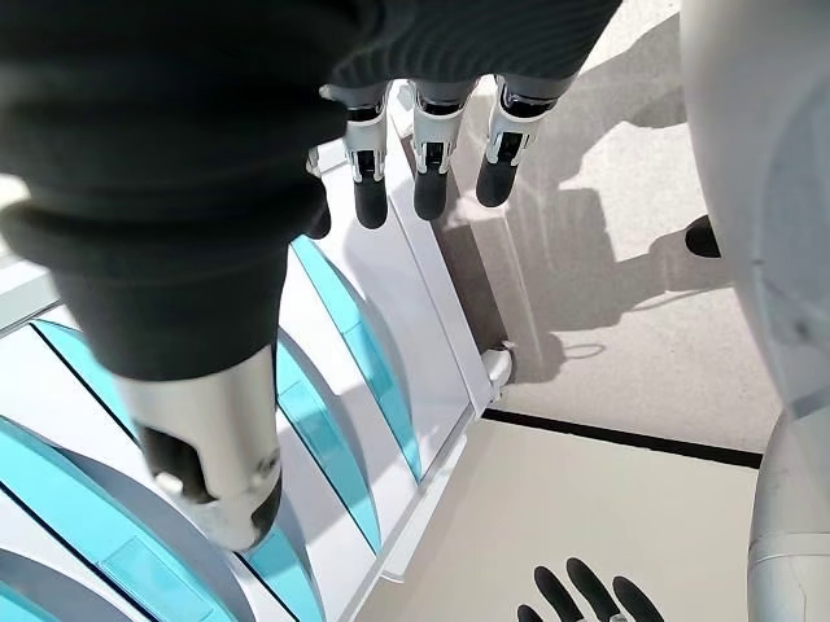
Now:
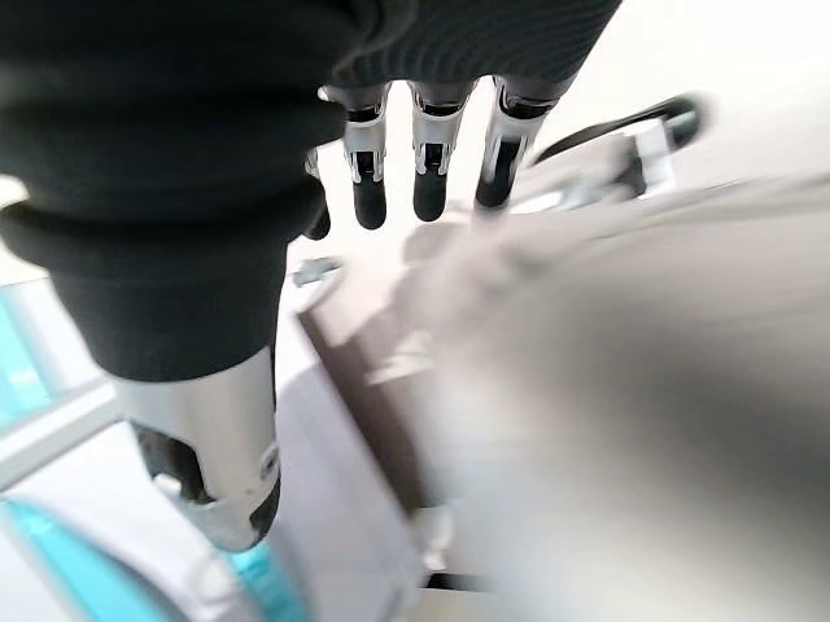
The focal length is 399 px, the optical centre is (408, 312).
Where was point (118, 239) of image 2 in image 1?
on the gripper
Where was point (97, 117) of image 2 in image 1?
on the gripper
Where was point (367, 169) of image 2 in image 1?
on the gripper
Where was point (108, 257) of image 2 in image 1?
on the gripper
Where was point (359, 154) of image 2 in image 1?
on the gripper
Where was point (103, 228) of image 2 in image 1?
on the gripper
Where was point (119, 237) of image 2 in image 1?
on the gripper
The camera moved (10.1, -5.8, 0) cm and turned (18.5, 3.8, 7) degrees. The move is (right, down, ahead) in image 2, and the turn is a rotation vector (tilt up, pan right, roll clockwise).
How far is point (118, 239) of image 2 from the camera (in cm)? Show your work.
Match in image 1: it moves with the camera, so can't triangulate
Depth by eye ≈ 4.8 cm
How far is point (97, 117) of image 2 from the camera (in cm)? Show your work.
Match in image 1: it moves with the camera, so can't triangulate
Depth by eye ≈ 4.2 cm
